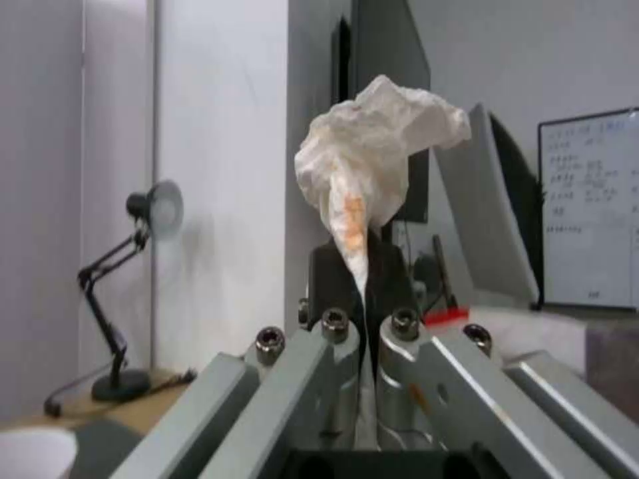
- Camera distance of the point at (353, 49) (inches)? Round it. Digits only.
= 32
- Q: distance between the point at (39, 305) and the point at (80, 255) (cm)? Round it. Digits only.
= 19
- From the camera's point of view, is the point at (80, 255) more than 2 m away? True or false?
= False
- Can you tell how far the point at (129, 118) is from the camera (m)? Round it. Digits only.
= 1.15
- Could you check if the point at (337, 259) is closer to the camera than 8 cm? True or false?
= False
